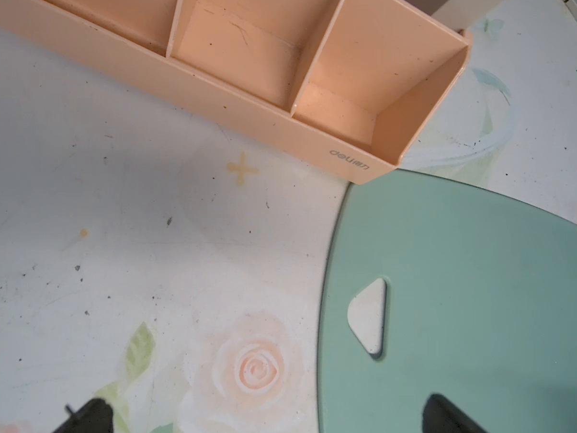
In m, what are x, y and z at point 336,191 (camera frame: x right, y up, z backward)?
(0.038, 0.019, -0.264)

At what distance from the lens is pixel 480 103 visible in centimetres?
33.7

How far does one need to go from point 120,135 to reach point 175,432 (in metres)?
0.184

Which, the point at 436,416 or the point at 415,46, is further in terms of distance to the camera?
the point at 415,46

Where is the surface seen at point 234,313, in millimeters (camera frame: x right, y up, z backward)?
(-39, -63, -224)

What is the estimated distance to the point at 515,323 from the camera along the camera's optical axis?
0.312 meters

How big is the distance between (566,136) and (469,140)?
0.483ft

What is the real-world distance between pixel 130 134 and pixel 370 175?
0.173 metres

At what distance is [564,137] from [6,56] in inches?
20.47

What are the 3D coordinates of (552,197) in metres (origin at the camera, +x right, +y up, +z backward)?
(0.277, 0.019, -0.357)

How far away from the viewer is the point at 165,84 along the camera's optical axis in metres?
0.198

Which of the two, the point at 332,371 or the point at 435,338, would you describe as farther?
the point at 435,338

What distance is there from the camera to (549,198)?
13.98 inches

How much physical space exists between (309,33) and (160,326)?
0.670 ft

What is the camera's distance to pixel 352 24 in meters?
0.197

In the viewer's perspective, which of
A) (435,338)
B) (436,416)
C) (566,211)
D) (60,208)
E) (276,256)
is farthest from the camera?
(566,211)

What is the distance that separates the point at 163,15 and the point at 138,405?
224mm

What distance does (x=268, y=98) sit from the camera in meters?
0.217

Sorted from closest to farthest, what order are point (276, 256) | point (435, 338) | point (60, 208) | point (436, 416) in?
1. point (436, 416)
2. point (60, 208)
3. point (276, 256)
4. point (435, 338)

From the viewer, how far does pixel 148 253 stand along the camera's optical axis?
208 millimetres

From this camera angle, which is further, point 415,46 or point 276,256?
point 276,256

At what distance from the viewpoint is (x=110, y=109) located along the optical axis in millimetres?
210

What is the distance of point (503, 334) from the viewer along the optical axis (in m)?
0.305
